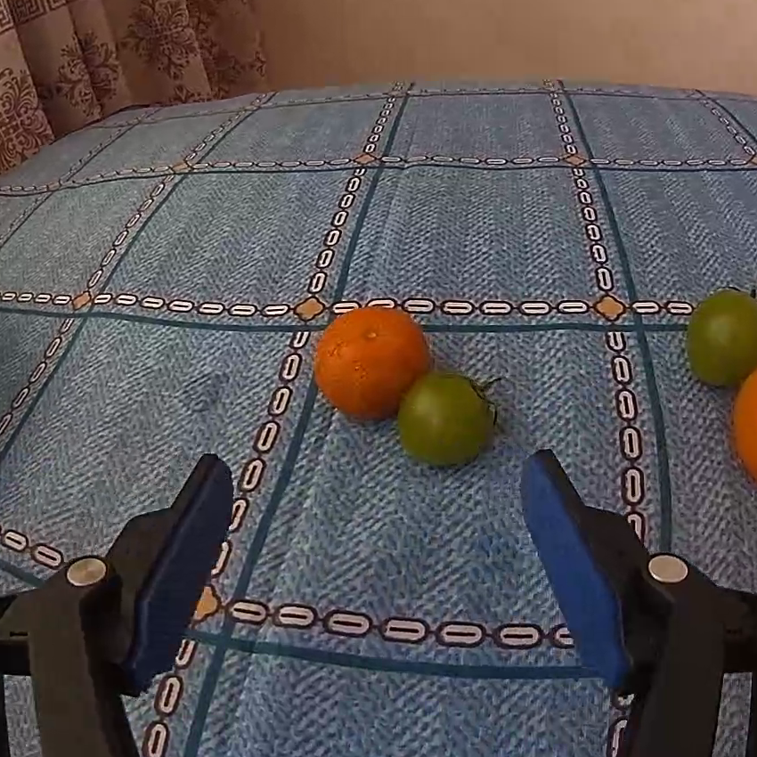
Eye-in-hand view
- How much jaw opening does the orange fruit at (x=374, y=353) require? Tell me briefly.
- For the orange fruit at (x=374, y=353), the width is 34 millimeters.
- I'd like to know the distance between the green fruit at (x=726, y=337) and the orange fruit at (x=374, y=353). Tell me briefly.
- The distance from the green fruit at (x=726, y=337) to the orange fruit at (x=374, y=353) is 121 millimeters.
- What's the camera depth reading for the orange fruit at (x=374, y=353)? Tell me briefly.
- Seen from the camera, the orange fruit at (x=374, y=353) lies at a depth of 175 millimeters.
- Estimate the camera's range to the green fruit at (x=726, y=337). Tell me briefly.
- The green fruit at (x=726, y=337) appears at a camera distance of 160 millimeters.
